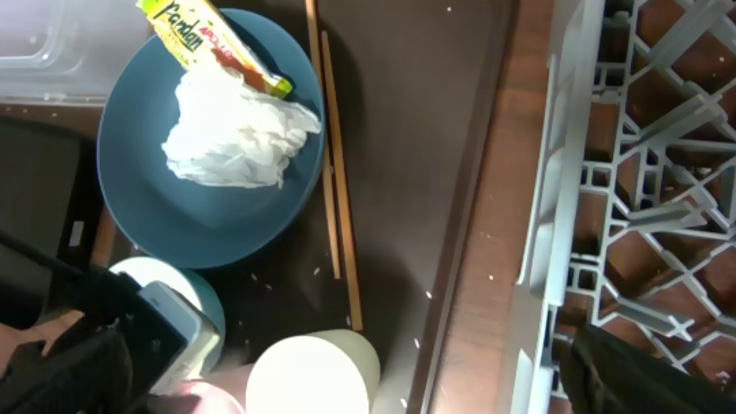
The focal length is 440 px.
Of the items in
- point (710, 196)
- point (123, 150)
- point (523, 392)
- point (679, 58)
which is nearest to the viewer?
point (523, 392)

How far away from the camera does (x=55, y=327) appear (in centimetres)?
40.4

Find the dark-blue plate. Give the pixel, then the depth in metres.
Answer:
[167,194], 0.376 metres

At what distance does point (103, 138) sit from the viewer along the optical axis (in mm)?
351

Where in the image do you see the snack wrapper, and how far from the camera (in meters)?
(202, 36), 0.334 meters

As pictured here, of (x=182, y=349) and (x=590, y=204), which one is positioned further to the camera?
(x=590, y=204)

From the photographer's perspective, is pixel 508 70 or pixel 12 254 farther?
pixel 12 254

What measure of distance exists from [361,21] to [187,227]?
22.3 cm

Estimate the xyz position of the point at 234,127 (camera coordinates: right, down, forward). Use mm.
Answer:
(-108, -64, 351)

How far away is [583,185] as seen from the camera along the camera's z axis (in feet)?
0.98

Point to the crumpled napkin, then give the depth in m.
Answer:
[235,133], 0.348 m

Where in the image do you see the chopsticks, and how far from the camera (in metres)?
[340,178], 0.346 metres

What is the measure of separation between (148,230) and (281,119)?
0.463 ft

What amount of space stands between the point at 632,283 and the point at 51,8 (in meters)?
0.58

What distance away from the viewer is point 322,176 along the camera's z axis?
35.0cm

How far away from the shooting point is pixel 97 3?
34.6cm

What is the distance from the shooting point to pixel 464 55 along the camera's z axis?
0.33m

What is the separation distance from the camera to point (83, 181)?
0.38m

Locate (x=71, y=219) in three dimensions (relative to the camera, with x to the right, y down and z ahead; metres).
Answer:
(-0.263, 0.011, 0.374)

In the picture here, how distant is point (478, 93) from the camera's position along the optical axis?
32.9 centimetres

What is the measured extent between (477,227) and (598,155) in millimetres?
91
